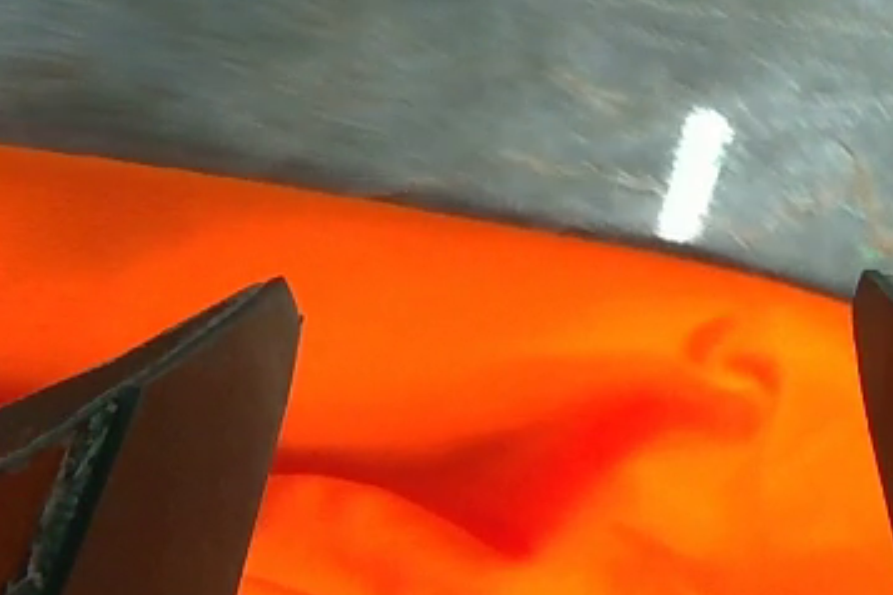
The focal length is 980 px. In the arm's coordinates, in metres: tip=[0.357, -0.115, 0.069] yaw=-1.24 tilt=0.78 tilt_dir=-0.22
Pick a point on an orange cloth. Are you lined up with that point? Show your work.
Orange cloth: pixel (576, 533)
Spot straight below the gripper: (446, 215)
Offset right in the image: about 0.024 m
Offset up in the image: about -0.075 m
Image right, in the arm's axes = (cos(yaw), sin(yaw)) = (cos(-1.24), sin(-1.24)) = (0.325, -0.946)
Image up, in the arm's axes = (-sin(yaw), cos(yaw)) = (0.946, 0.325)
Move = offset right * image right + offset up * image up = 0.024 * (0.325, -0.946) + (-0.075) * (0.946, 0.325) = (-0.063, -0.047) m
New position = tip + move = (0.357, -0.115) + (-0.063, -0.047) = (0.294, -0.162) m
Distance to move = sqrt((-0.063)^2 + (-0.047)^2) = 0.079 m
Lined up (within 0.02 m)? 0.079 >= 0.02, so no
